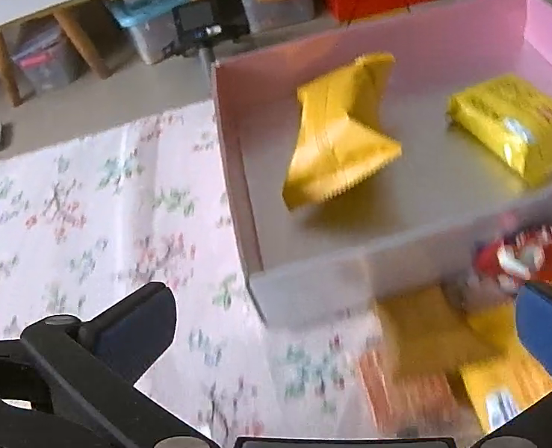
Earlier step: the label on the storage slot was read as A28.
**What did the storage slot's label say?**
A28

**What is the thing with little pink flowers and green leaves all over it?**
It's a white floral cloth covering the surface.

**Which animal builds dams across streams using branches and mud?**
Beavers build dams from branches and mud.

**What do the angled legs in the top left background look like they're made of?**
They look like they're made of wood.

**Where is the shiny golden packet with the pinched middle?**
inside the open box

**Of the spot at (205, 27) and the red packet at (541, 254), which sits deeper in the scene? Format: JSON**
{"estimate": "spot at (205, 27)"}

